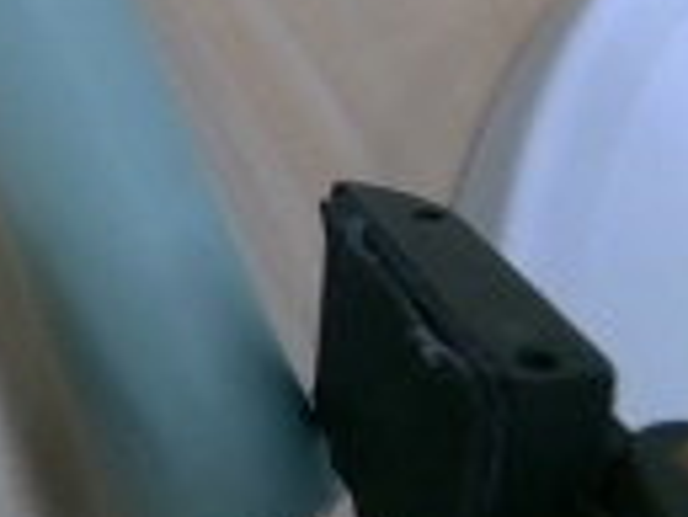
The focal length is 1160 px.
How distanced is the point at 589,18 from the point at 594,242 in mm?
30

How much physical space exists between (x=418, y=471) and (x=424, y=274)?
14 mm

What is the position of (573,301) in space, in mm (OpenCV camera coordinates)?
(25, 5, 144)

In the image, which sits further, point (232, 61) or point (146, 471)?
point (232, 61)

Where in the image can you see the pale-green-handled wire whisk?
(50, 82)

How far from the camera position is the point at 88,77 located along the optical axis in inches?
4.49

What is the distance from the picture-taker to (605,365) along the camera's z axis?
0.254ft

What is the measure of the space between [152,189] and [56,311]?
0.051 ft

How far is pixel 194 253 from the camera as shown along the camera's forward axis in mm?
106

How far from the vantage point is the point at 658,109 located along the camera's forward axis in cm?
15.7

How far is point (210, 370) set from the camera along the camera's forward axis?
0.322 feet

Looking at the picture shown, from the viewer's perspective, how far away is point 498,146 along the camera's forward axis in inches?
6.09

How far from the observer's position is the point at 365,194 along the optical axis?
0.100 meters

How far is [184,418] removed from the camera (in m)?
0.106

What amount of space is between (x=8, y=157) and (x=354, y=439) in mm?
46

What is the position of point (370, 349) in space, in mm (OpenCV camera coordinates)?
(2, 7, 91)

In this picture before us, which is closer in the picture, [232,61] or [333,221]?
[333,221]
